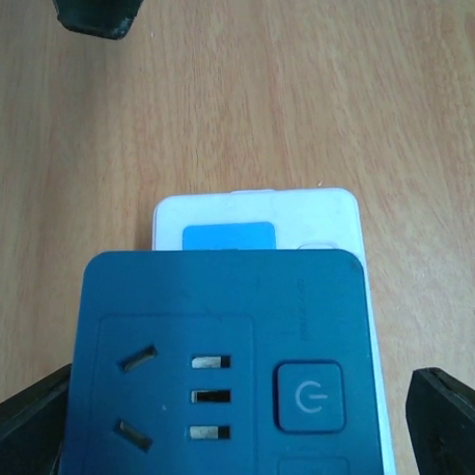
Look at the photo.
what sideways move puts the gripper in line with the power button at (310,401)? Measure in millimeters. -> Close to 11 mm right.
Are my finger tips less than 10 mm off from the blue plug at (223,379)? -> No.
